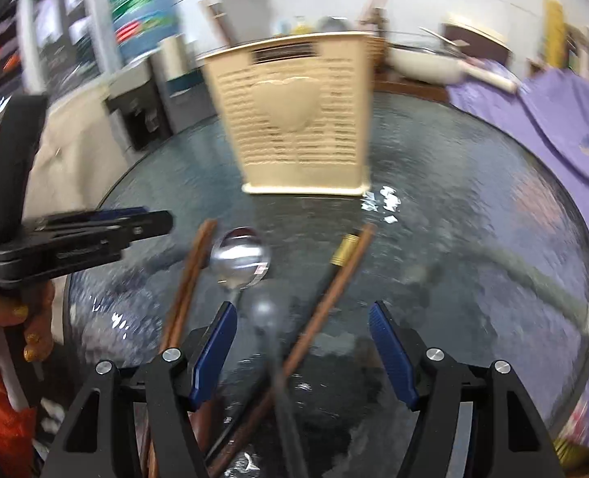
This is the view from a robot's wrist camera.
Tell me the distance between the camera and pixel column 493, row 152. (in inches)
11.2
I want the one farther from the camera, pixel column 359, row 253 or pixel column 182, row 146.
pixel column 182, row 146
Looking at this photo, is pixel column 311, row 262 or pixel column 380, row 88 farther from where the picture was taken?
pixel column 380, row 88
Please tell me whether pixel column 431, row 359 or pixel column 345, row 288 is farther from the camera.
pixel column 345, row 288
